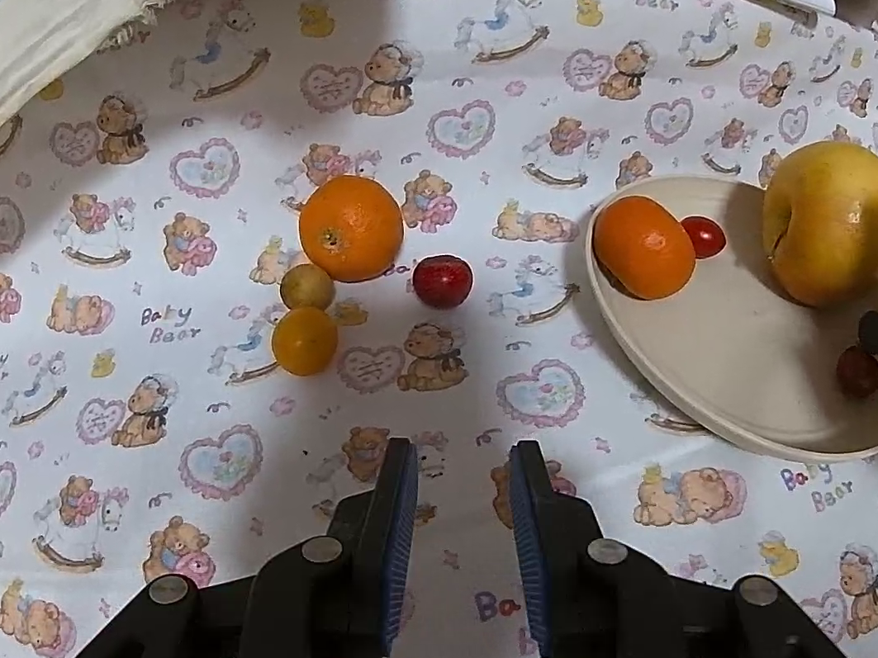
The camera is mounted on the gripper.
Checking: how far is the bear-print cloth from my camera right now? Give it in mm. Roughly is fine.

The estimated depth of the bear-print cloth from the camera is 188 mm.

how wide the orange located at (351, 224) is? Give it in mm. Roughly is fine.

The orange located at (351, 224) has a width of 50 mm.

